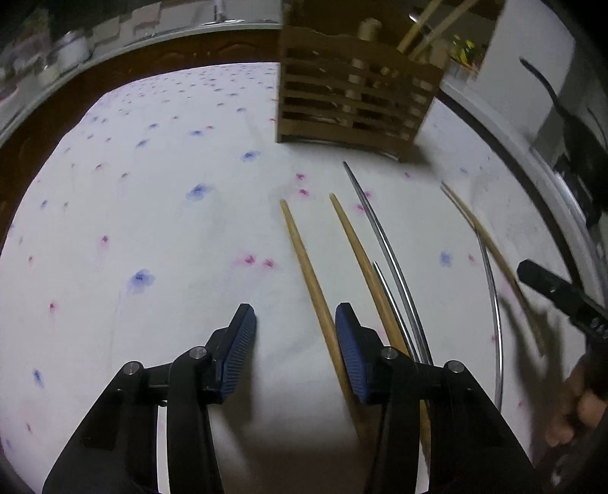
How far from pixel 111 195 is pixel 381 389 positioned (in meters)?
0.229

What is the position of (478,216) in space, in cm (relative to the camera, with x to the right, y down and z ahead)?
(20.1, -3.6, 19.4)

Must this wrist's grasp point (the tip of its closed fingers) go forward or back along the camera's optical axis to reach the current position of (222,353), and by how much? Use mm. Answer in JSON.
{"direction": "back", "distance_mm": 55}

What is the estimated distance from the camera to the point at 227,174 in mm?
178

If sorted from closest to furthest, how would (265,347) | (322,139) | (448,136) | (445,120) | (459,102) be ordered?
(265,347)
(322,139)
(448,136)
(445,120)
(459,102)

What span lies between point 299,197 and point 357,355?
123 mm

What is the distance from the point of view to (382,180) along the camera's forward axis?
0.197 meters

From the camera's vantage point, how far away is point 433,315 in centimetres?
13.4

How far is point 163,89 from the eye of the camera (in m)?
0.281

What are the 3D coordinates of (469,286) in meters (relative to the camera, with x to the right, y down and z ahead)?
(0.144, 0.030, 0.149)

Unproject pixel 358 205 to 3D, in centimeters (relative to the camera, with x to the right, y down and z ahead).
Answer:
(5.1, -3.5, 17.6)

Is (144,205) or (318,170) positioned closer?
(144,205)

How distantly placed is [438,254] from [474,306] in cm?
5.4

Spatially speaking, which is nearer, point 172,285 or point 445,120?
point 172,285

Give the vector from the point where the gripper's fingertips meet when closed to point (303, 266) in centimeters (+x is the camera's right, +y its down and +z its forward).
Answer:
(0.7, -2.4, 1.3)

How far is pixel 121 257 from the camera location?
0.427 ft

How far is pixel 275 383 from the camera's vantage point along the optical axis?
10.7 cm

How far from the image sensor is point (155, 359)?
0.338 feet

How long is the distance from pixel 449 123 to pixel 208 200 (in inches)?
17.66

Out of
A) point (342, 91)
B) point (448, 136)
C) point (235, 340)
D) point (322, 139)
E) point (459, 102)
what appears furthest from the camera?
point (459, 102)

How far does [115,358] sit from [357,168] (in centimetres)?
23.9

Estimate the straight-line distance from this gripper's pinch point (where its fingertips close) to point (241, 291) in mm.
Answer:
31

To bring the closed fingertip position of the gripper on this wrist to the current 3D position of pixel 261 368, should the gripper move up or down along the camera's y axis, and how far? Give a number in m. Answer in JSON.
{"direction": "down", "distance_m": 0.027}

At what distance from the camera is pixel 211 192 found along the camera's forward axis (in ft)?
0.548

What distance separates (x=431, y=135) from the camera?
27.3 cm

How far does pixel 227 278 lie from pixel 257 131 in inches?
6.33
